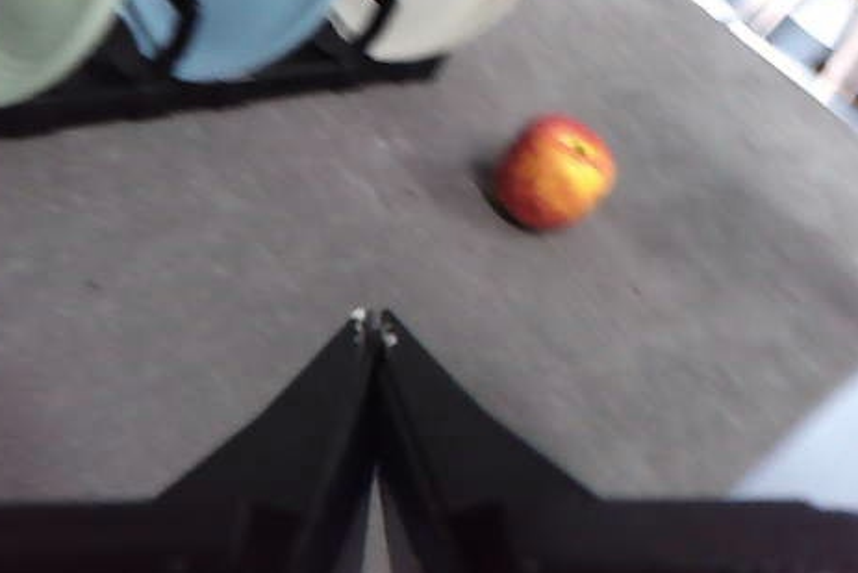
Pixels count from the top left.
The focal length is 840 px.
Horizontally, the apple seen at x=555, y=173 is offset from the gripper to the right.
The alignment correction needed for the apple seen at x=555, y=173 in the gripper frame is 4.5 inches to the right and 4.6 inches down.
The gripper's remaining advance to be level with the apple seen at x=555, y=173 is 15.1 inches.
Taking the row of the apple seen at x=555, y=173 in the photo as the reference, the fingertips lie below it.
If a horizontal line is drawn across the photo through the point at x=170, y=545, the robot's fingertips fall above it.
